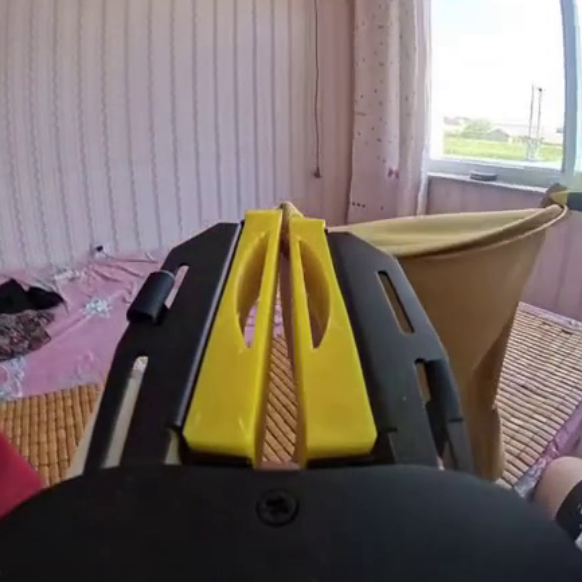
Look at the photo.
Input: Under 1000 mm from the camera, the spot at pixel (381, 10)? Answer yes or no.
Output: no
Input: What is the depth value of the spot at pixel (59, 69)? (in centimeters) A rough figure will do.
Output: about 197 cm
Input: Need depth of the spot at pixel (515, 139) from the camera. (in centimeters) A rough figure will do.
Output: about 239 cm
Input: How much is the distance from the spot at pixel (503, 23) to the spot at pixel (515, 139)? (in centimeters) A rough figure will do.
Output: about 95 cm
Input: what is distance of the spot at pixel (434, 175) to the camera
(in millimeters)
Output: about 2812 mm
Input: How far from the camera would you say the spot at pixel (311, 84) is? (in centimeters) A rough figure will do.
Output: about 290 cm
